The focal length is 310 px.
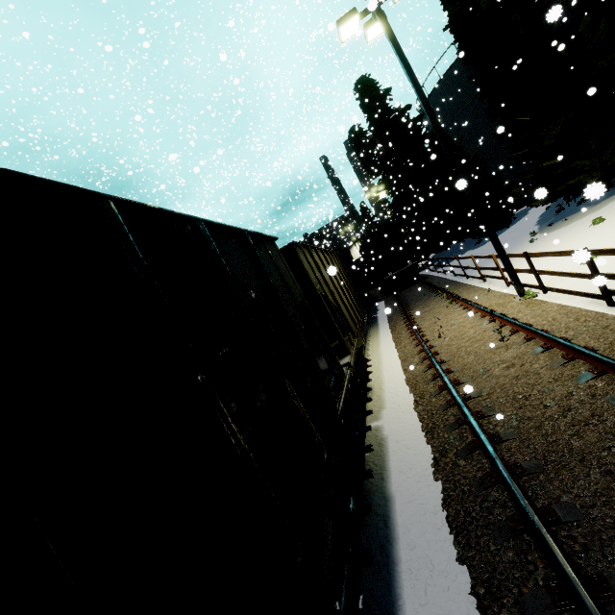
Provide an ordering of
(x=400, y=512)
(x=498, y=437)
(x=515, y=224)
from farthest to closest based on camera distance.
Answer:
1. (x=515, y=224)
2. (x=498, y=437)
3. (x=400, y=512)

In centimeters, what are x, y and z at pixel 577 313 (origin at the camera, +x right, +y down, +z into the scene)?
(599, 14, 683)

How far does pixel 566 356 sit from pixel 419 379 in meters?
3.04

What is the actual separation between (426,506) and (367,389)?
441 centimetres

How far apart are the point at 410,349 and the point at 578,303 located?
14.3 ft

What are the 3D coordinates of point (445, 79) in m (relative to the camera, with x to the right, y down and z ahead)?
(10.77, -17.82, 24.02)

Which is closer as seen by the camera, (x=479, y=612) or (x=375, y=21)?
(x=479, y=612)

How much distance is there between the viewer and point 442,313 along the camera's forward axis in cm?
1205

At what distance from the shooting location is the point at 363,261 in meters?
38.2

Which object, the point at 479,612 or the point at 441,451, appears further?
the point at 441,451

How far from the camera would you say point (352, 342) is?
25.1ft

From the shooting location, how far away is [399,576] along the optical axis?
3.26 m

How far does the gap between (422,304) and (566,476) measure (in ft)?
41.8

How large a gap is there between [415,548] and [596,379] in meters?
3.62

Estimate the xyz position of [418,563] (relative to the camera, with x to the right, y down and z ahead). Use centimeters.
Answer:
(119, 276, 331)

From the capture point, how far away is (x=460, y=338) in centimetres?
868

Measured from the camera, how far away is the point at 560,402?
447cm

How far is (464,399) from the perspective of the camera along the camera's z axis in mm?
5676

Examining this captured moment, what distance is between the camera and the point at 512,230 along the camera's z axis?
19.1 m

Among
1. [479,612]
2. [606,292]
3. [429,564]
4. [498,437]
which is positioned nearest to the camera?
[479,612]

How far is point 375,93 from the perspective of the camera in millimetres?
24938

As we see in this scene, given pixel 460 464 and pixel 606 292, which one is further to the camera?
pixel 606 292

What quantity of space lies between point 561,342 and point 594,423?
2.11 metres
